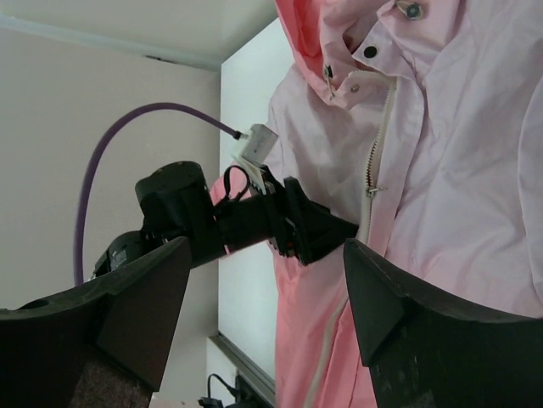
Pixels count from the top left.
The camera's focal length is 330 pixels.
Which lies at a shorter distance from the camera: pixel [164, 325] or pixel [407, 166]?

pixel [164, 325]

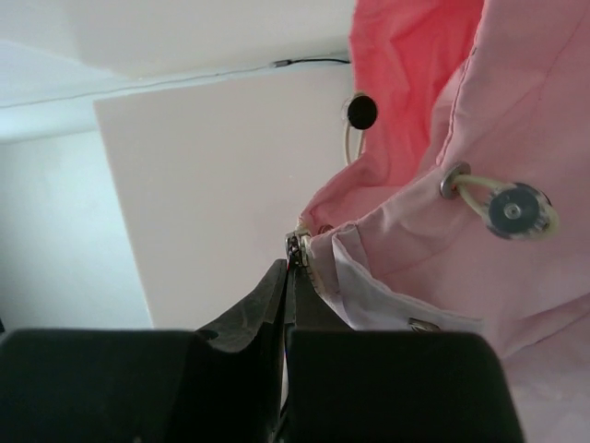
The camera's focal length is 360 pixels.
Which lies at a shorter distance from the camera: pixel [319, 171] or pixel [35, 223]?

pixel [319, 171]

